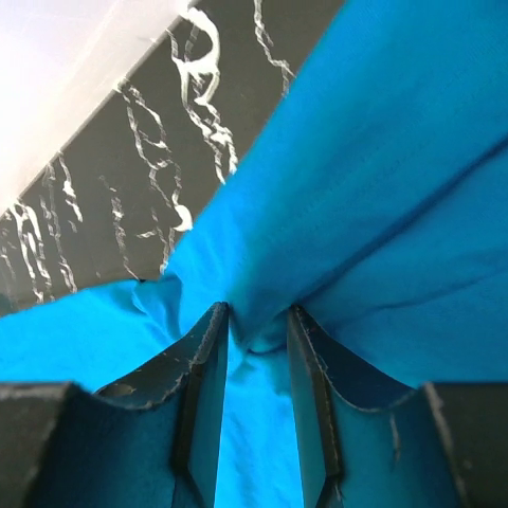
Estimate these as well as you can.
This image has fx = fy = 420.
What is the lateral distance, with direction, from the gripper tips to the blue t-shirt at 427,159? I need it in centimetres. right by 4.7
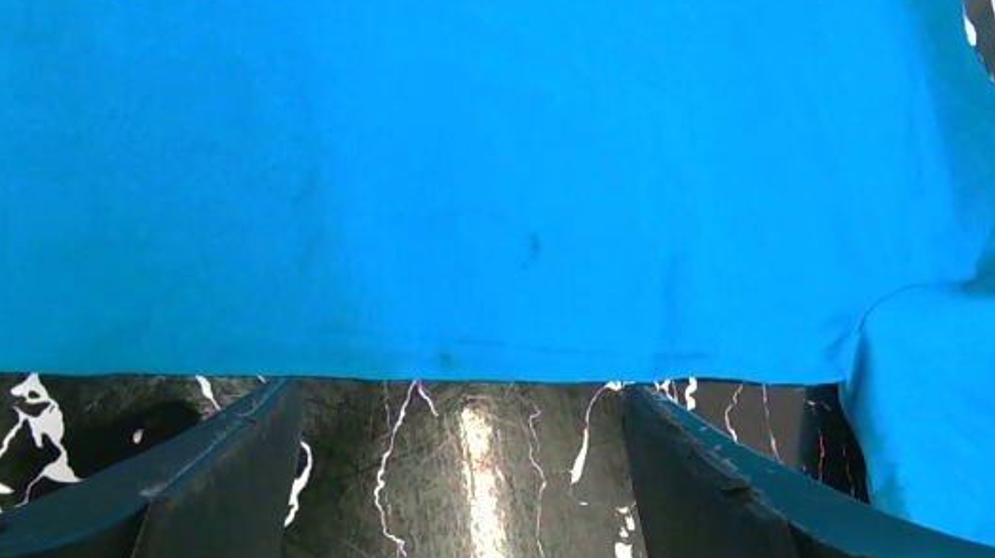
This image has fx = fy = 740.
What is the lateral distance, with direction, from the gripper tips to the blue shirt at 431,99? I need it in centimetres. left by 1.2
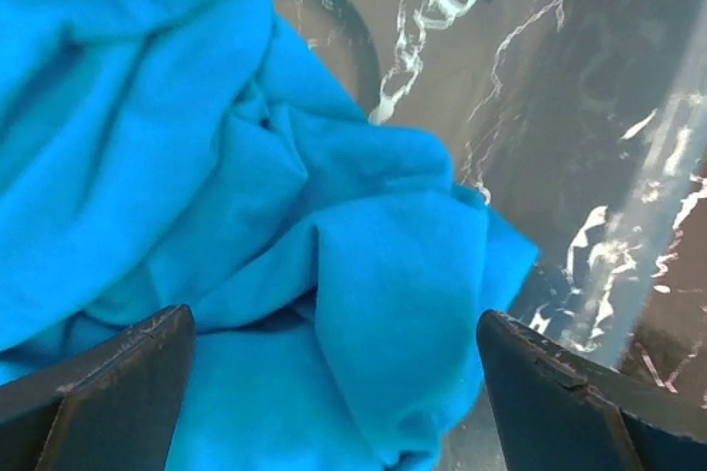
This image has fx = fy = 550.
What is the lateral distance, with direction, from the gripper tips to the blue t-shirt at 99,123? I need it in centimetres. left by 6.9
